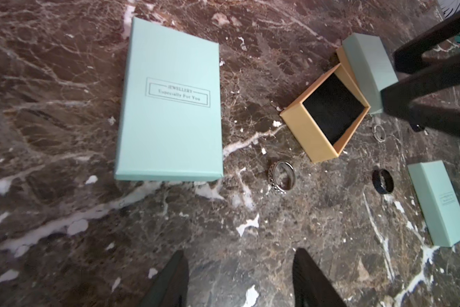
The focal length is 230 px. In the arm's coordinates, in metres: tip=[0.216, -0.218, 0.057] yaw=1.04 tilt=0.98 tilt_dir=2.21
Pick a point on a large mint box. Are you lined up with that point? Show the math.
Large mint box: pixel (169, 100)
Spot straight below the gripper: (198, 254)
Gap right in the picture ~ -0.031 m
Gap up in the picture ~ 0.069 m
Picture right, in the arm's axes = (cos(yaw), sin(yaw)) = (cos(1.04), sin(1.04)) = (0.506, 0.862)
Picture up, in the arm's axes = (-sin(yaw), cos(yaw)) = (-0.862, 0.506)
Move = gap right * picture right + gap up * picture up = -0.031 * (0.506, 0.862) + 0.069 * (-0.862, 0.506) = (-0.075, 0.008) m
New position = tip + move = (0.216, -0.218) + (-0.075, 0.008) = (0.141, -0.210) m
Distance to move = sqrt((-0.075)**2 + 0.008**2) = 0.075 m
Lined up (within 0.02 m)? 0.075 >= 0.02, so no
